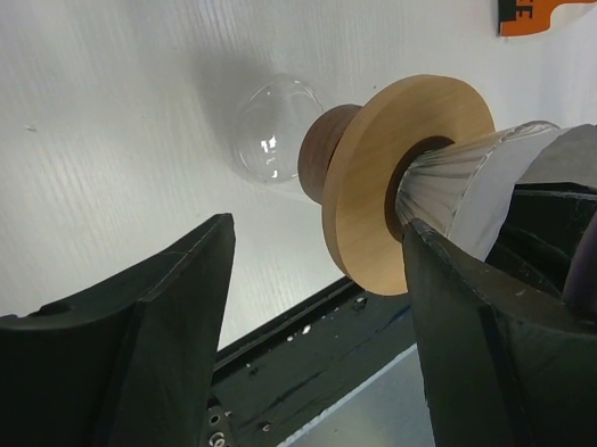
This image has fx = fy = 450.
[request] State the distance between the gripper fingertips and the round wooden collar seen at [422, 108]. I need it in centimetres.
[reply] approx 9.4 cm
